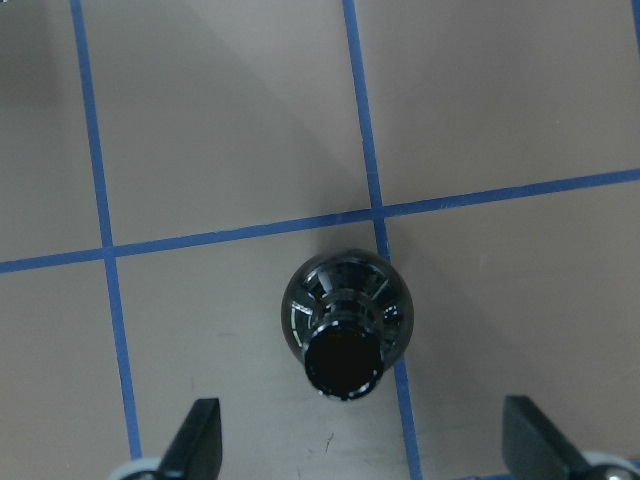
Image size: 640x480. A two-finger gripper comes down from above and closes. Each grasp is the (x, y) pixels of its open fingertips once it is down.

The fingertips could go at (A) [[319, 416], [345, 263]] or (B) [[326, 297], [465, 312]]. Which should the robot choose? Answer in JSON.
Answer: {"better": "A", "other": "slips"}

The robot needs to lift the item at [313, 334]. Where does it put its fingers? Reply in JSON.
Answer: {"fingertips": [[278, 312], [415, 335]]}

